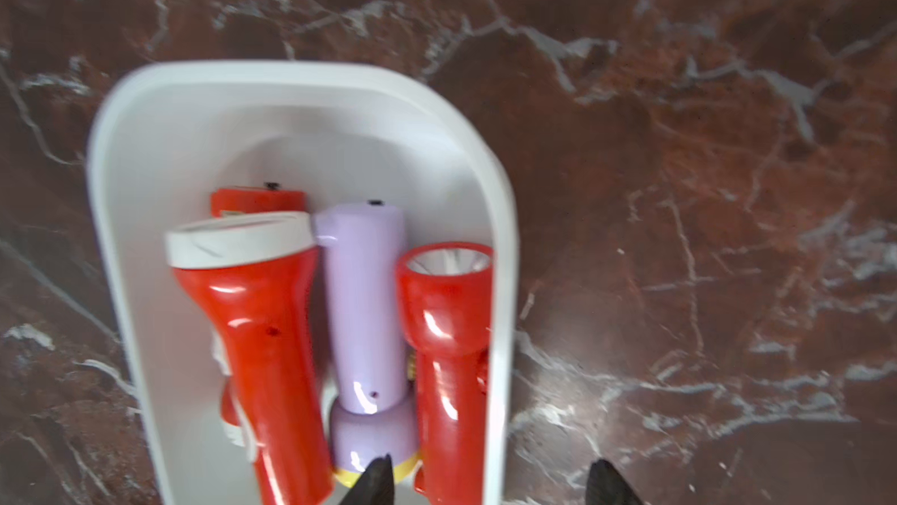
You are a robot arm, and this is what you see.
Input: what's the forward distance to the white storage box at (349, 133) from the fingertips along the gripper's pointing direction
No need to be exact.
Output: About 0.12m.
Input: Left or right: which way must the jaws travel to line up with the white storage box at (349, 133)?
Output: Left.
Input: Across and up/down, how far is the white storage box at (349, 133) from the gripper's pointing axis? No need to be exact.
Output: 0.07m left, then 0.06m up.
